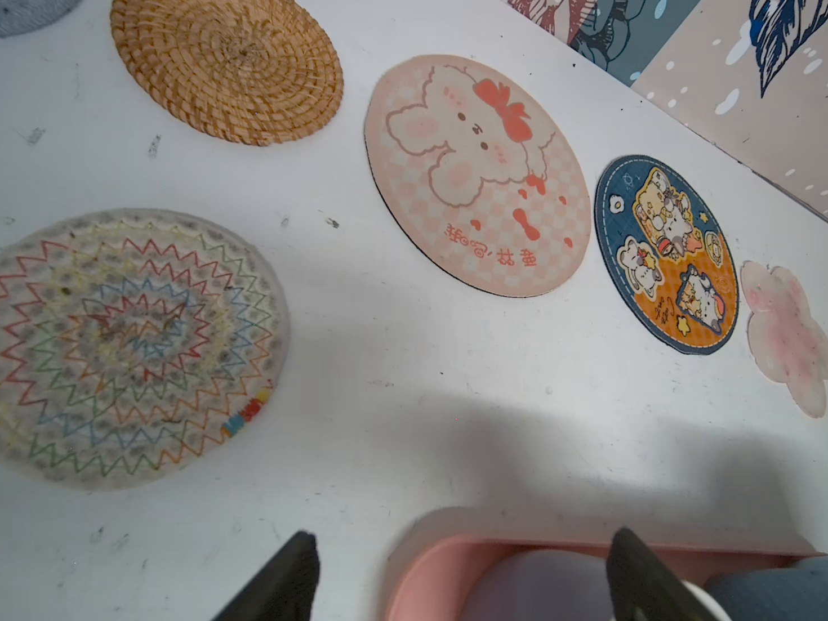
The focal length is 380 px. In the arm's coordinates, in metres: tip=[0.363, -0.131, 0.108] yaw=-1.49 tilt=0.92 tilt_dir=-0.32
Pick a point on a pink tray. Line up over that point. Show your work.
Pink tray: pixel (435, 585)
Going straight down, the gripper lands at: (366, 516)
Offset right in the picture ≈ 0.033 m
Offset up in the picture ≈ -0.029 m
Picture right, in the arm's axes = (cos(yaw), sin(yaw)) = (cos(-1.49), sin(-1.49)) = (0.081, -0.997)
Picture up, in the arm's axes = (-sin(yaw), cos(yaw)) = (0.997, 0.081)
Move = offset right × picture right + offset up × picture up = 0.033 × (0.081, -0.997) + (-0.029) × (0.997, 0.081) = (-0.026, -0.035) m
Target = tip + move = (0.363, -0.131) + (-0.026, -0.035) = (0.337, -0.166) m
Distance to move = √((-0.026)² + (-0.035)²) = 0.044 m
Lined up already (within 0.02 m)? 0.044 ≥ 0.02, so no
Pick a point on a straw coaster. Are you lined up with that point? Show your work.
Straw coaster: pixel (235, 64)
Going straight down, the gripper lands at: (366, 516)
Offset right in the picture ≈ -0.089 m
Offset up in the picture ≈ 0.210 m
Picture right, in the arm's axes = (cos(yaw), sin(yaw)) = (cos(-1.49), sin(-1.49)) = (0.081, -0.997)
Picture up, in the arm's axes = (-sin(yaw), cos(yaw)) = (0.997, 0.081)
Move = offset right × picture right + offset up × picture up = -0.089 × (0.081, -0.997) + 0.210 × (0.997, 0.081) = (0.202, 0.106) m
Target = tip + move = (0.363, -0.131) + (0.202, 0.106) = (0.565, -0.025) m
Distance to move = √(0.202² + 0.106²) = 0.228 m
Lined up (within 0.02 m)? 0.228 ≥ 0.02, so no
